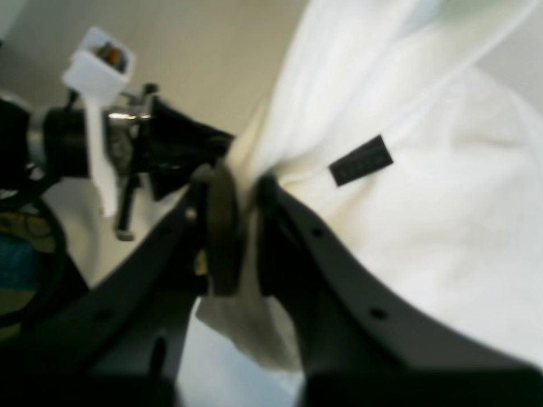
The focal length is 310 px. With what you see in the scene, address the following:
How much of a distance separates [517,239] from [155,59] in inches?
15.41

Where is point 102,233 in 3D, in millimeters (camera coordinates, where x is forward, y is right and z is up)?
(331, -190, -33)

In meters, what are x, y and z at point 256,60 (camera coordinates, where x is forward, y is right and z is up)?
(0.308, -0.016, 0.142)

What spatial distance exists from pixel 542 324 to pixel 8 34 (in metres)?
0.88

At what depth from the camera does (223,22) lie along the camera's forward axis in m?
0.34

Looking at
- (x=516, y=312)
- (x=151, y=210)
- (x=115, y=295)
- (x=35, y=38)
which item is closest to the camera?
(x=115, y=295)

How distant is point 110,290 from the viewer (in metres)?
0.06

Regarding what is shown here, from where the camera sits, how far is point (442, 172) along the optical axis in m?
0.20

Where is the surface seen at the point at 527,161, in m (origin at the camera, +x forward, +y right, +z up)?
(0.192, 0.147, 0.024)

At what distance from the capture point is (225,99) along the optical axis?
31.2 cm

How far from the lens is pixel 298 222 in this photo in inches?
3.42

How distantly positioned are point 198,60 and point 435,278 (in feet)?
1.02

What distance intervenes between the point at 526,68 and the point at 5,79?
738 mm

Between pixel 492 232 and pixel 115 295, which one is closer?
pixel 115 295

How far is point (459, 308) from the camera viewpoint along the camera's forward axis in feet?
0.61

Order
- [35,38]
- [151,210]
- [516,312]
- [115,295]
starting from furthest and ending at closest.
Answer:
[35,38] > [151,210] > [516,312] > [115,295]

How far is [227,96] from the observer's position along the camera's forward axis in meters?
0.31

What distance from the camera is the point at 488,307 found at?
182mm

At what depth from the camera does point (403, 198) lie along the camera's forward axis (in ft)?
0.68

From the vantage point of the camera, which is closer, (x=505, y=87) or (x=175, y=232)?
(x=175, y=232)

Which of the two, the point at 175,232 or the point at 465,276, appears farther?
the point at 465,276

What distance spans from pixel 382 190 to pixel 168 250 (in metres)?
0.17

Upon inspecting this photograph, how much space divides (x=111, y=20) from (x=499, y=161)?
1.651ft
